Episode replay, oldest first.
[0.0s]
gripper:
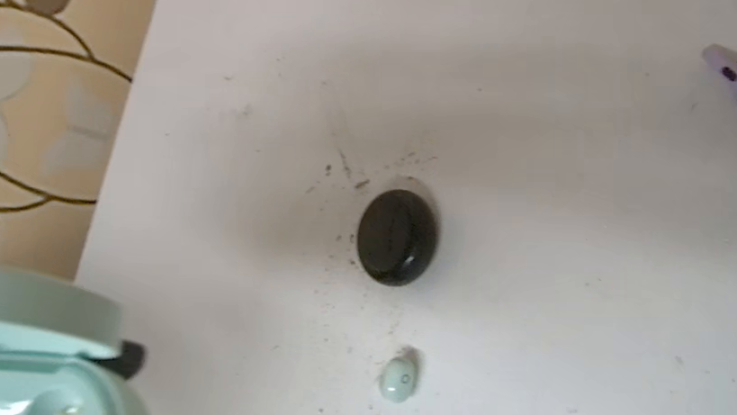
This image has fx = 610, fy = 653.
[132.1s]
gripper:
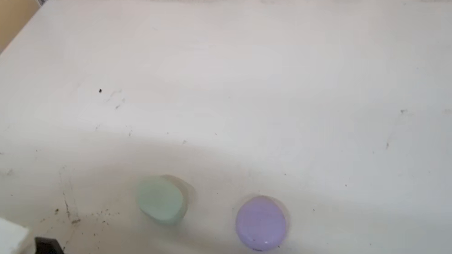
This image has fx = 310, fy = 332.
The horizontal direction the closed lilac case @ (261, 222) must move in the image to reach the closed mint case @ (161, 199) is left.
